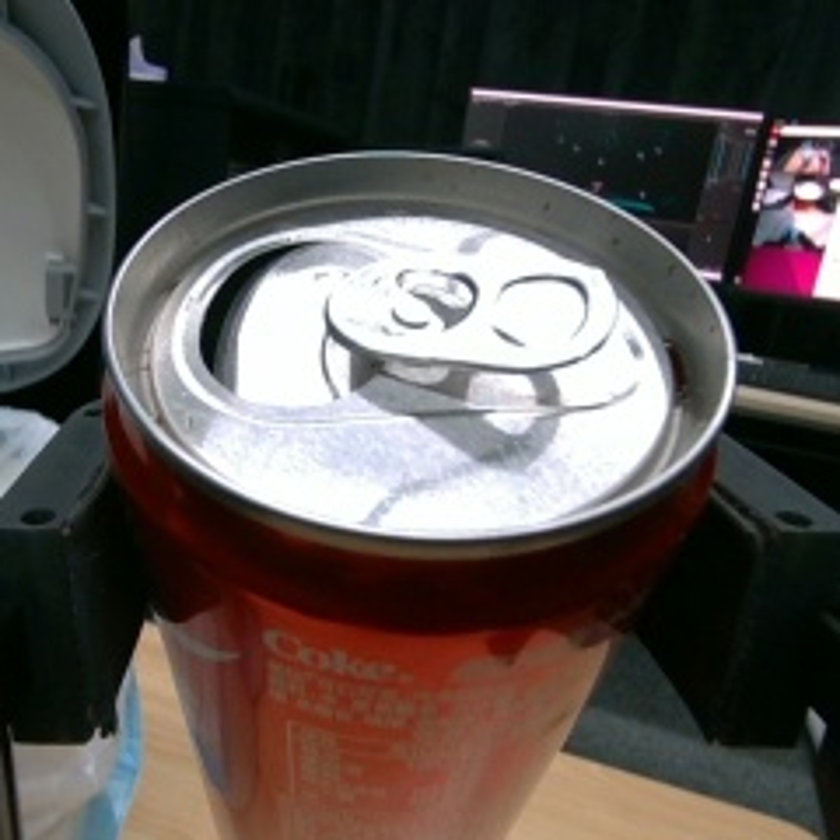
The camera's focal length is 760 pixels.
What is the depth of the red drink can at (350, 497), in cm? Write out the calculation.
Actual size: about 5.5 cm
Opposite edges: (131, 497), (701, 497)
Size in the image = 701 - 131 = 570 px
Distance from the camera = focal length * actual size / size in the image = 760 * 5.5 / 570 = 7.3 cm
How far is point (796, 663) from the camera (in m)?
0.07
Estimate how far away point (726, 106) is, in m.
1.54
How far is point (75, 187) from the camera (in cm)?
30.6
